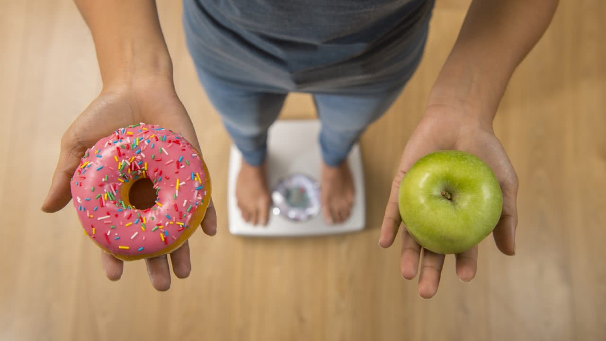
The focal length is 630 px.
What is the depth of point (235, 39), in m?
0.434
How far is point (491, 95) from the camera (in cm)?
47.8
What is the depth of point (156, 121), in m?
0.482
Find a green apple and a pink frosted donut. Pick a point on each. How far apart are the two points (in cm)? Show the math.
Green apple: pixel (450, 201), depth ~ 44.7 cm
Pink frosted donut: pixel (117, 183), depth ~ 46.5 cm
Offset in the image plane ~ 24.3 cm
Depth offset = 46.5 - 44.7 = 1.8 cm
Straight-line distance = sqrt(offset in the image plane**2 + depth offset**2) = sqrt(24.3**2 + 1.8**2) = 24.4 cm
